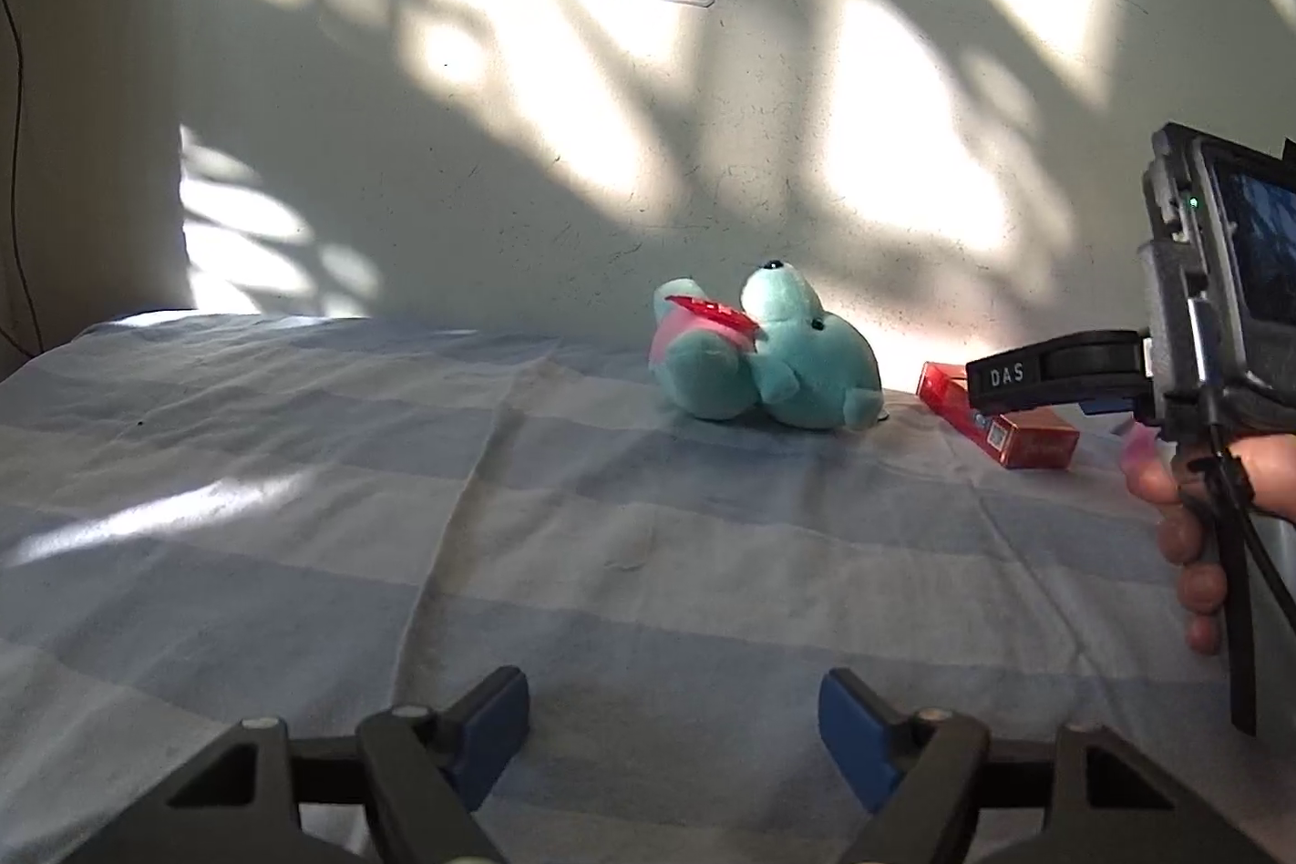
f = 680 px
**Question:** real length of the teal plush toy at [790, 358]? Use a full sentence.
**Answer:** From one end to the other, the teal plush toy at [790, 358] is roughly 9.8 cm.

**Question:** Depth reading at the red box at [1029, 437]? Use a full sentence.
**Answer:** From the viewpoint of this photo, the red box at [1029, 437] is 31.5 cm away.

**Question:** What's the depth of the teal plush toy at [790, 358] in this frame? Use a full sentence.
**Answer:** From where the picture was taken, the teal plush toy at [790, 358] is about 28.2 cm away.

